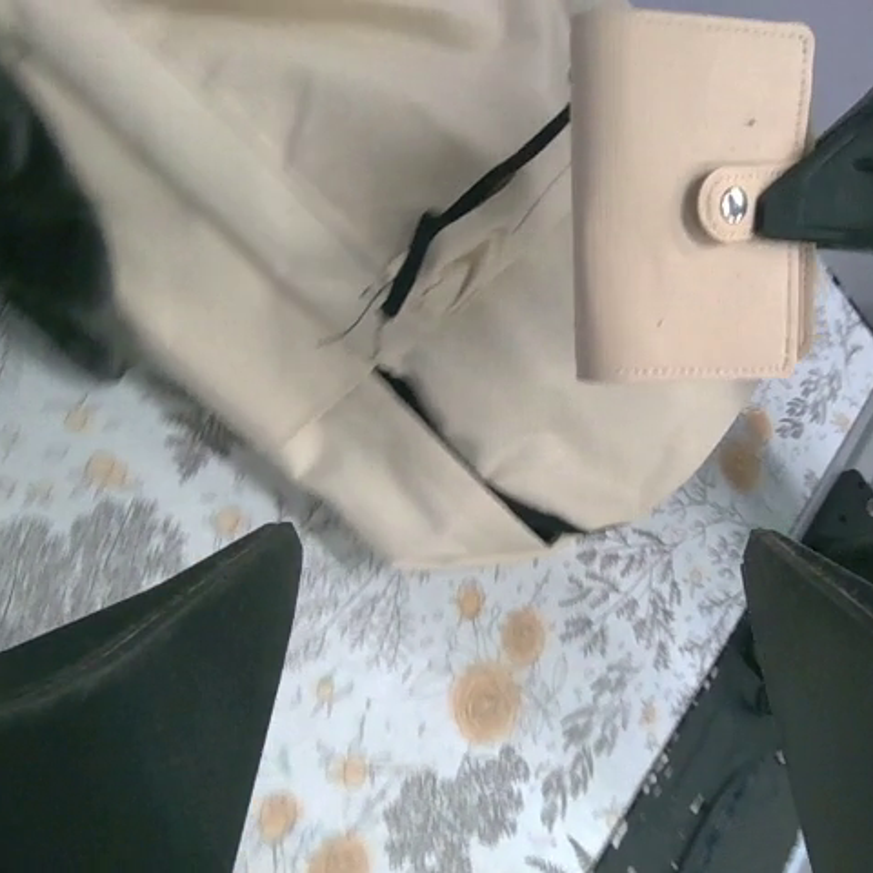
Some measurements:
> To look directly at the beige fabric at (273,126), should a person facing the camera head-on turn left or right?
right
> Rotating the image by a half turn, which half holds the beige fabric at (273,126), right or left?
right
